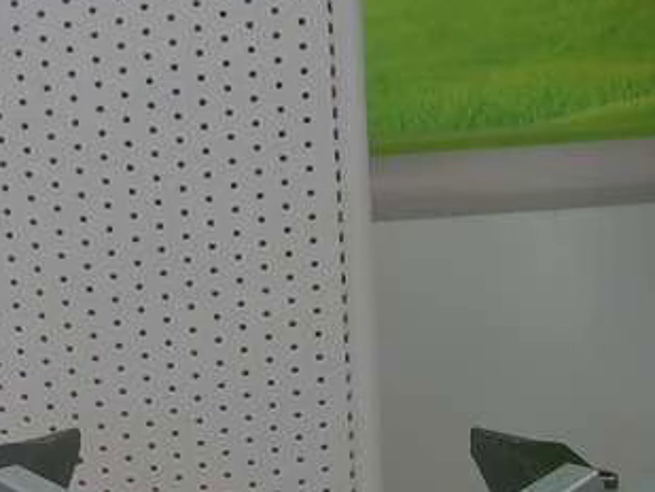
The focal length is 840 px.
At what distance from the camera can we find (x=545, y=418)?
3.779ft

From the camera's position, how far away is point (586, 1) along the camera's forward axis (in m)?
1.09

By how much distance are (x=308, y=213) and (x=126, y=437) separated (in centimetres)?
20.2

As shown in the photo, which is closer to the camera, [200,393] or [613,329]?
[200,393]

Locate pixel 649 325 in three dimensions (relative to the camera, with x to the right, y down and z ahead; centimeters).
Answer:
(42.0, 10.5, 114.7)

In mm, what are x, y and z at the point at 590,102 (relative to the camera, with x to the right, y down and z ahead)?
(331, -181, 1104)

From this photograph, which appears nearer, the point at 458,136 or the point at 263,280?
the point at 263,280

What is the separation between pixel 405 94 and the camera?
108.3 cm

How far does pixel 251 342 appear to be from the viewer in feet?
1.88

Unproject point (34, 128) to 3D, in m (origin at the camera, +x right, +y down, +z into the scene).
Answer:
(-0.195, -0.078, 0.539)

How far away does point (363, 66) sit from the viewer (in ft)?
1.88

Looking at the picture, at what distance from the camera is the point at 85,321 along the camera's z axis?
0.56 m

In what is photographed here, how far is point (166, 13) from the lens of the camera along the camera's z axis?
0.54 m

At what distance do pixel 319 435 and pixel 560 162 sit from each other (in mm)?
652

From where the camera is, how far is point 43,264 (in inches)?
21.68

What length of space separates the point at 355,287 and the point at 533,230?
1.946 ft

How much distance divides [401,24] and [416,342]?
41.2 centimetres

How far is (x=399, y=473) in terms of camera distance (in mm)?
1133

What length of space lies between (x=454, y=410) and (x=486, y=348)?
9.3cm

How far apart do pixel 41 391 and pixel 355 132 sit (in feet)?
0.92

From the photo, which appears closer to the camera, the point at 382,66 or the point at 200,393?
the point at 200,393
